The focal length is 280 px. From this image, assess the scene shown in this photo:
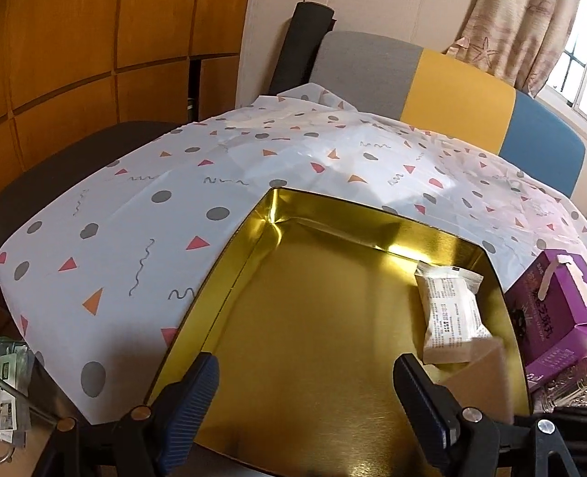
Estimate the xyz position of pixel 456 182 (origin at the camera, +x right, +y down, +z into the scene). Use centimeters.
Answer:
(39.5, -15.2, 59.9)

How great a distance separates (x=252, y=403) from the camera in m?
0.18

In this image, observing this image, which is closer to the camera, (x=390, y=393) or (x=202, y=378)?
(x=202, y=378)

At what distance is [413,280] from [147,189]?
406 mm

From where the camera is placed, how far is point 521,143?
2.405 ft

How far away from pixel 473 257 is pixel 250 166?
36.8 cm

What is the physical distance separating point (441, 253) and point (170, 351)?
0.32 meters

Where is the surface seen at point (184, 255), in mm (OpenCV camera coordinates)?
(-123, 16, 301)

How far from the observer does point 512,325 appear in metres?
0.20

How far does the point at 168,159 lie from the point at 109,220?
202mm

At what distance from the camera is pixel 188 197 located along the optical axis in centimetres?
39.1

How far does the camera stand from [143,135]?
1.997ft

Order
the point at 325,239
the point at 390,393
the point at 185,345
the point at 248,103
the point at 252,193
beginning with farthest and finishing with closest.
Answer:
the point at 248,103
the point at 252,193
the point at 325,239
the point at 390,393
the point at 185,345

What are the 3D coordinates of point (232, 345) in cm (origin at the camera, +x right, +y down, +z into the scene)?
(-5.1, 8.8, 21.8)

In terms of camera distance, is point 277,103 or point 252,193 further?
point 277,103

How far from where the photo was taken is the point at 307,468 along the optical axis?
5.73 inches

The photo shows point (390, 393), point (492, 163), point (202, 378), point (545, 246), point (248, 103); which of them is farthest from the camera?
point (248, 103)

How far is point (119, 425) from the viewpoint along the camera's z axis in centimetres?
5.8

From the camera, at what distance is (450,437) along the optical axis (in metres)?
0.06

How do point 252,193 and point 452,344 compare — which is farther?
point 252,193

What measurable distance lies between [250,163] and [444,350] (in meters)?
0.40

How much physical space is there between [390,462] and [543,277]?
0.736 ft

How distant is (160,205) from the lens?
371 mm
